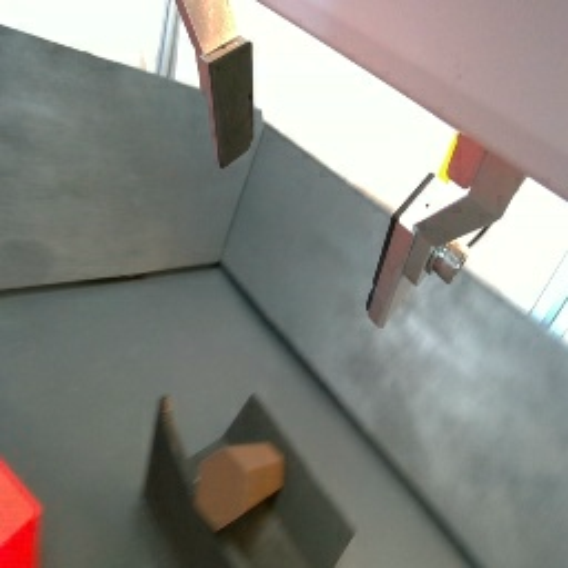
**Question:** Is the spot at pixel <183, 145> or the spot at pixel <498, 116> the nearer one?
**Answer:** The spot at pixel <498, 116>

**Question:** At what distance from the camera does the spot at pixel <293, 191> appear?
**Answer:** Roughly 53.9 cm

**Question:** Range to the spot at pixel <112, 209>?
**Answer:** Roughly 41.1 cm

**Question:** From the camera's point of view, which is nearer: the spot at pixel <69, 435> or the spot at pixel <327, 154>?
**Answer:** The spot at pixel <69, 435>

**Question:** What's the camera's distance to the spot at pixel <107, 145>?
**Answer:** Roughly 41.5 cm

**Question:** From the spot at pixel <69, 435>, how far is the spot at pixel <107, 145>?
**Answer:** Roughly 26.5 cm

